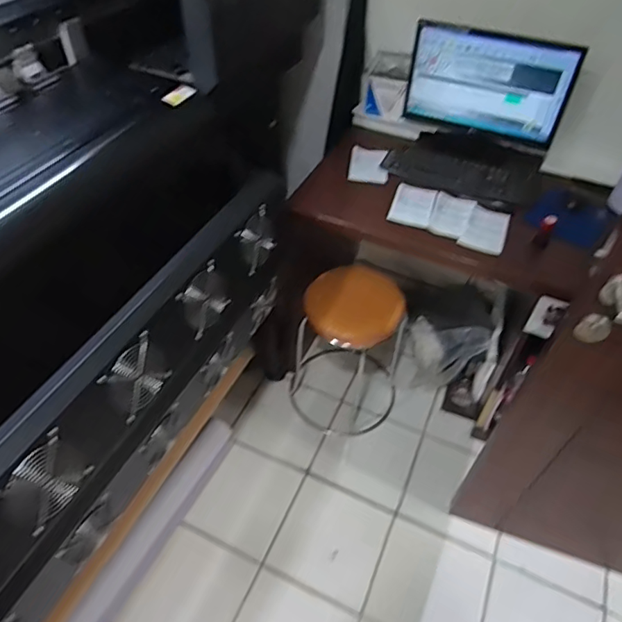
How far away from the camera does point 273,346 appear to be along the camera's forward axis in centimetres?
187.9

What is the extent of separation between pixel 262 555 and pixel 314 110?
1.409 m

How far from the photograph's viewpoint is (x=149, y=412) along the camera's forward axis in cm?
92.1

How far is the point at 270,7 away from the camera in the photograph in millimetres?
1173

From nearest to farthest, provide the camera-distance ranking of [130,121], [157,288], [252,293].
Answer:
1. [157,288]
2. [130,121]
3. [252,293]

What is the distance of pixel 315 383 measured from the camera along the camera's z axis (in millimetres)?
1901

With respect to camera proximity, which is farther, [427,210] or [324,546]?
[324,546]

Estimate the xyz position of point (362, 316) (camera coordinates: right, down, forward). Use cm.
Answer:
(14.8, 1.5, 146.4)

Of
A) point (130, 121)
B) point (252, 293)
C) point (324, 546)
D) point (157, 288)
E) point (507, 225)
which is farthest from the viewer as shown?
point (324, 546)

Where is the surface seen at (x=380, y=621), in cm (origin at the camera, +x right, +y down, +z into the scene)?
(18.6, 83.8, 135.7)

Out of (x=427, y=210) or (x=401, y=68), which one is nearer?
(x=427, y=210)

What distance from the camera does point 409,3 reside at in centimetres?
146.8

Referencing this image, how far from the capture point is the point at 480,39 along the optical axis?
1335mm

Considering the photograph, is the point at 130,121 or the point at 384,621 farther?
the point at 384,621

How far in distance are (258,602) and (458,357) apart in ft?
3.169

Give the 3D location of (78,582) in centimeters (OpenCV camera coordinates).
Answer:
(-51.3, 59.7, 110.7)

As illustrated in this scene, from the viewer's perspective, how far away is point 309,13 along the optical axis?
4.461 ft

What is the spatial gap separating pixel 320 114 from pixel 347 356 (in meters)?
0.857

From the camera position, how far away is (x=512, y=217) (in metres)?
1.351

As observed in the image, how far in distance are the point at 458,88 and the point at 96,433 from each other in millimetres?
1292

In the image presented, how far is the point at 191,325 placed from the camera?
97.6cm

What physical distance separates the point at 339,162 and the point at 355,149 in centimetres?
8.7

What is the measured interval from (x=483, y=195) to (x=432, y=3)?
0.585 metres
